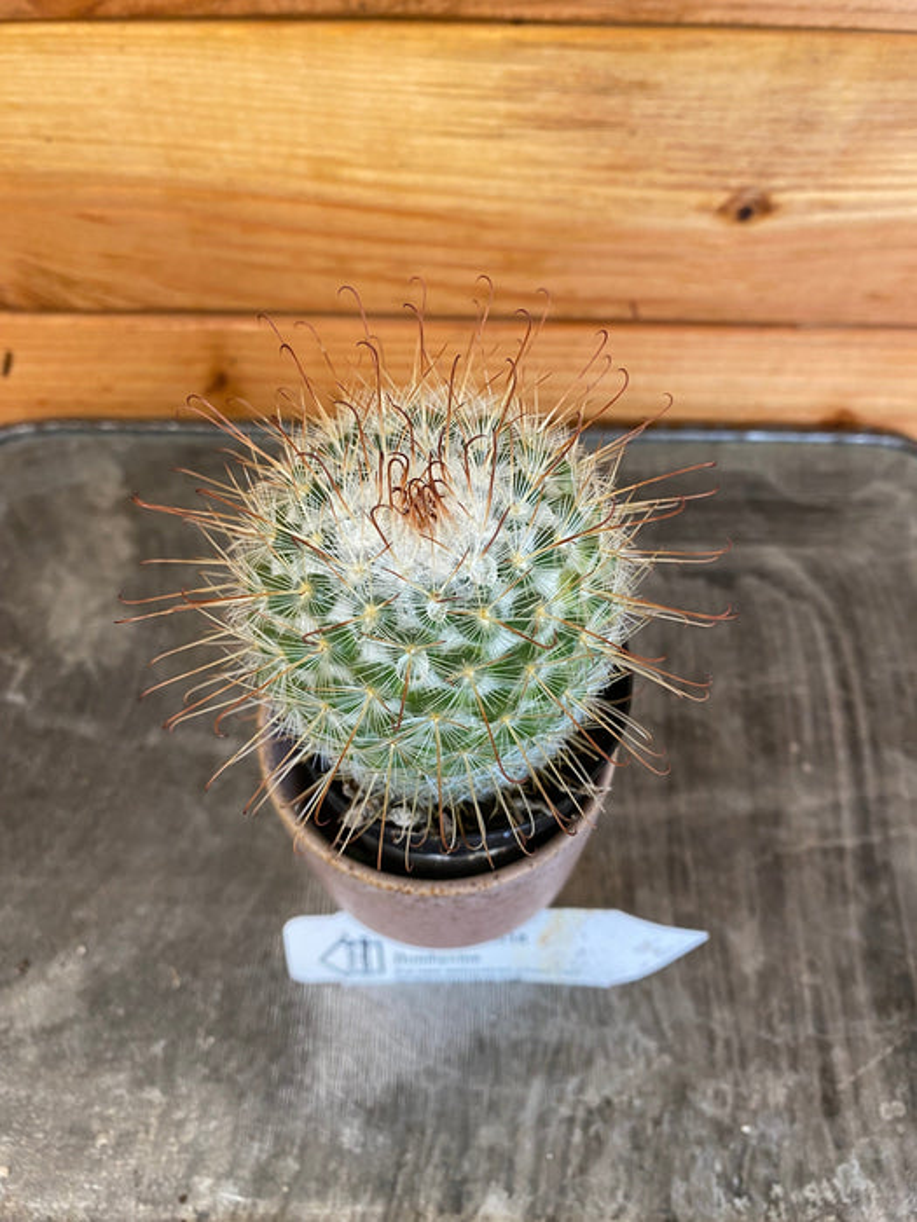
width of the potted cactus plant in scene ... 10.4 centimeters
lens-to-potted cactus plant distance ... 21.9 centimeters
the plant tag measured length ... 9.6 centimeters
